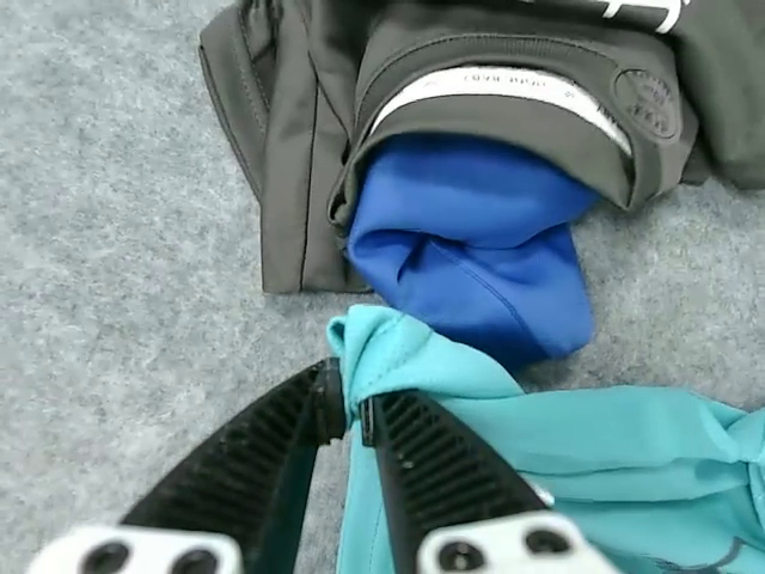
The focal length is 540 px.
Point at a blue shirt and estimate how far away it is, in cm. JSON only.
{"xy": [478, 239], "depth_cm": 19.3}
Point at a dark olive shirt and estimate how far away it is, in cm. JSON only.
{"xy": [478, 71], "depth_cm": 18.0}
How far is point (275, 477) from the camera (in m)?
0.091
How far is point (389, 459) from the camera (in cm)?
10.0
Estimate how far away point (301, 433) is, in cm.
10.7
